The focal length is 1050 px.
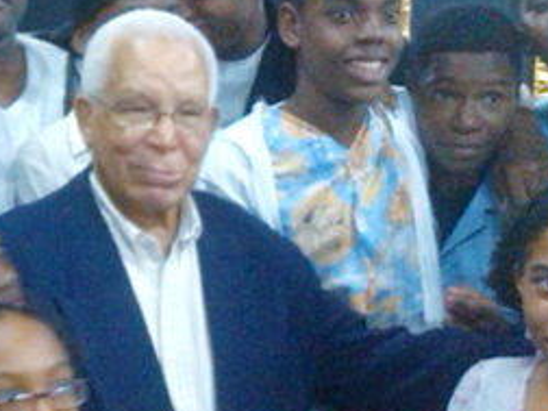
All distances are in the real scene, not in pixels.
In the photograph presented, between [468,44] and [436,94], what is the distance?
8cm

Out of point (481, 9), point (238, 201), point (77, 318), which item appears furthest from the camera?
point (481, 9)

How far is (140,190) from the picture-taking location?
1016 millimetres

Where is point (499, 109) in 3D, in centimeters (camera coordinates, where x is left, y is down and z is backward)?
(-28, -12, -137)

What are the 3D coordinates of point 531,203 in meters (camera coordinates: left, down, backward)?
(-0.24, 0.00, -1.04)

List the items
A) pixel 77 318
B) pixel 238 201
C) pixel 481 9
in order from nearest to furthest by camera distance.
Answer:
pixel 77 318 → pixel 238 201 → pixel 481 9

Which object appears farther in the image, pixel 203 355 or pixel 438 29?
pixel 438 29

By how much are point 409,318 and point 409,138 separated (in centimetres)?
25

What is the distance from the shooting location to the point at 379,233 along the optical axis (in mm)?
1262

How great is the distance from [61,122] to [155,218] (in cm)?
31

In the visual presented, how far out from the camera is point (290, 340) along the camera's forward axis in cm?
109

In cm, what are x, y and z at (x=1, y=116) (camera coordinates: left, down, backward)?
(37, -12, -140)

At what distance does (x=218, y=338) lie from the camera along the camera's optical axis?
103 cm

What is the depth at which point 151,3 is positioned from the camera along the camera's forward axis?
144 centimetres

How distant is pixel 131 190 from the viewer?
1.02m

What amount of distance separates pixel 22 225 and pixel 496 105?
653mm

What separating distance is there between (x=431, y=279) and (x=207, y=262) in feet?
1.11

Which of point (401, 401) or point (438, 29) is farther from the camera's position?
point (438, 29)

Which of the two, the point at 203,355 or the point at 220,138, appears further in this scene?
the point at 220,138

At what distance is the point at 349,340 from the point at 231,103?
0.57 meters

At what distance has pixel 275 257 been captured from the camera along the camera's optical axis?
1.11 meters

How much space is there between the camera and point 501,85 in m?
1.38

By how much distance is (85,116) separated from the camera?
104cm
